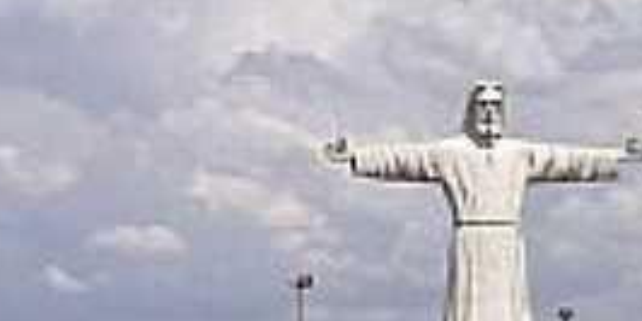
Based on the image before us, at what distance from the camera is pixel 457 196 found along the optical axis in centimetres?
4610

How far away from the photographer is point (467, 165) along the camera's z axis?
151 ft

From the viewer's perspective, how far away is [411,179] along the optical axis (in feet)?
152

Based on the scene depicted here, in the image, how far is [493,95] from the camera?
46.0 m

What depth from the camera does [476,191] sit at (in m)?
46.0

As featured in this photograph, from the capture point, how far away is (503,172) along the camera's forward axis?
4606cm

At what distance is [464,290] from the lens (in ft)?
150
